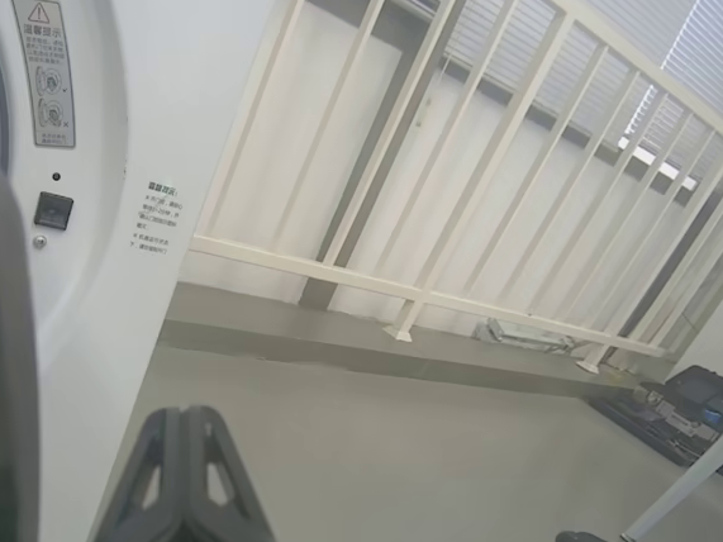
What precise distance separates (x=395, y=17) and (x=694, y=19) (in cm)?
114.2

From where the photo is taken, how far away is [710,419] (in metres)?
2.423

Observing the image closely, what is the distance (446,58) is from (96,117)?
123.3cm

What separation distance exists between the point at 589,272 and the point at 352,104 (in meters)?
1.057

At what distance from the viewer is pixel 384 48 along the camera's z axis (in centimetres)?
141.8

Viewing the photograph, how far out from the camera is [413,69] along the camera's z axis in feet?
4.787

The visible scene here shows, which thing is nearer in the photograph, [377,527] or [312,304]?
[377,527]

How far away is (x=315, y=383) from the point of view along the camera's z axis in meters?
1.424

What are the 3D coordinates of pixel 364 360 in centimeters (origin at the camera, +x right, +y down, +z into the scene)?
(0.5, 22.1, 159.7)

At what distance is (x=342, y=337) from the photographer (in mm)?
1597

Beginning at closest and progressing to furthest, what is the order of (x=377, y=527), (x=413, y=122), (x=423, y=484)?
(x=377, y=527) < (x=423, y=484) < (x=413, y=122)

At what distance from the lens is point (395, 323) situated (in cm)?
177.4

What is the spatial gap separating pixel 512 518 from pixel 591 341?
1.199 meters

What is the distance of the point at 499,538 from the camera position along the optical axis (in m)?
1.164

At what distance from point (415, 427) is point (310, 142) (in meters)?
0.667

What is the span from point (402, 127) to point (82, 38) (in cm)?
122.8

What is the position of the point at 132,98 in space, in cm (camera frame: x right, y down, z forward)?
(-12.9, -10.1, 34.9)

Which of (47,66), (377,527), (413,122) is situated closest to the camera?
(47,66)

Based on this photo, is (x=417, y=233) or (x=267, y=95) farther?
(x=417, y=233)

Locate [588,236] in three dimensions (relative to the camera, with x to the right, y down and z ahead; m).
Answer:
(0.637, -0.096, 2.050)

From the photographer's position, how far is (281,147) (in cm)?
139.6

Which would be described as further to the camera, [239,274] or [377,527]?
[239,274]

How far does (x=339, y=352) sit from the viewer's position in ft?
5.119
